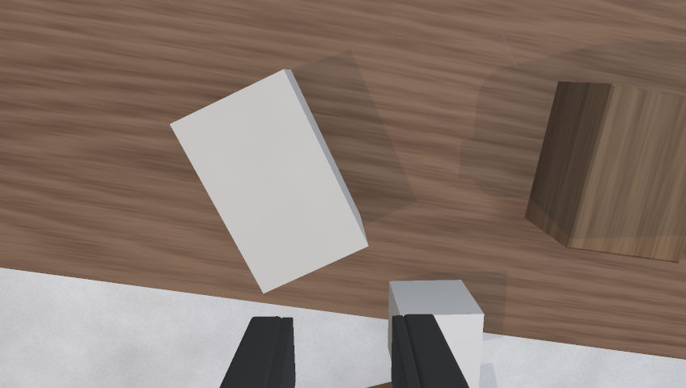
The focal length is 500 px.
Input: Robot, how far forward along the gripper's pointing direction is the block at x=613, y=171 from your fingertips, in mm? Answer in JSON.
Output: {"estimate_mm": 89}
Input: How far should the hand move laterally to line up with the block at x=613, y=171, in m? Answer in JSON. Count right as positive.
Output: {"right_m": 0.105}
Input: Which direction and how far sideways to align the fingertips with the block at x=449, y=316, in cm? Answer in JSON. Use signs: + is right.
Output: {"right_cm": 4.7}
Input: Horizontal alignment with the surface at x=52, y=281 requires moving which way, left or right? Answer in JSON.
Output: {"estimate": "left"}
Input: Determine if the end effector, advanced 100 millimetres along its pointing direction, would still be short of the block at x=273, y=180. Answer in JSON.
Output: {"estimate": false}
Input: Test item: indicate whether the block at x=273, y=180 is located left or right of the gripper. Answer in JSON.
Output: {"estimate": "left"}
